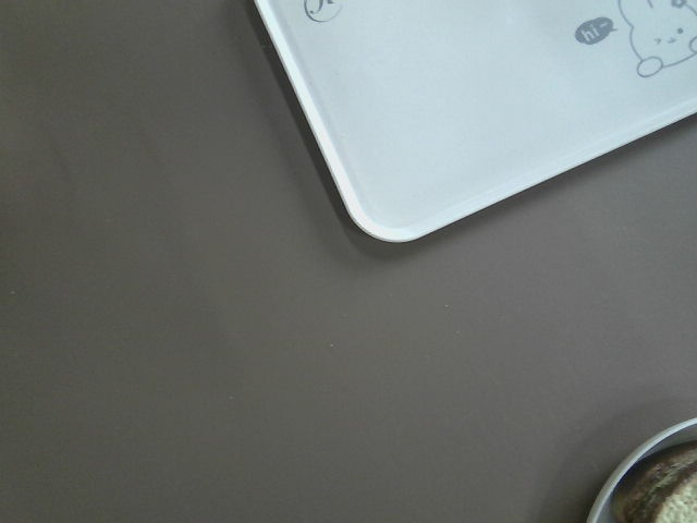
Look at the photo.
Measured from the camera, the spot at (619,378) is 32.7 centimetres away.
The image puts the spot at (675,97) at a depth of 35.4 centimetres.
Measured point to point, the spot at (675,97) and the spot at (619,378) are 20.0 centimetres apart.
